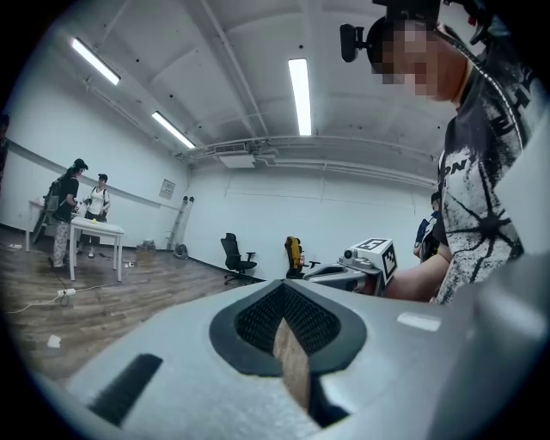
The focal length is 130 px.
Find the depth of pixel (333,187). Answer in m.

3.0 metres from the camera.

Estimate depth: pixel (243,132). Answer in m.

Somewhere near 2.9 metres.

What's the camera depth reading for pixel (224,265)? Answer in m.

3.2 metres.

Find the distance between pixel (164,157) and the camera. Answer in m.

Somewhere near 3.0 metres.

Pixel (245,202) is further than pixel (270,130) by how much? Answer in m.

0.6 metres.

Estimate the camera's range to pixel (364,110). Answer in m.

It's about 1.9 metres away.

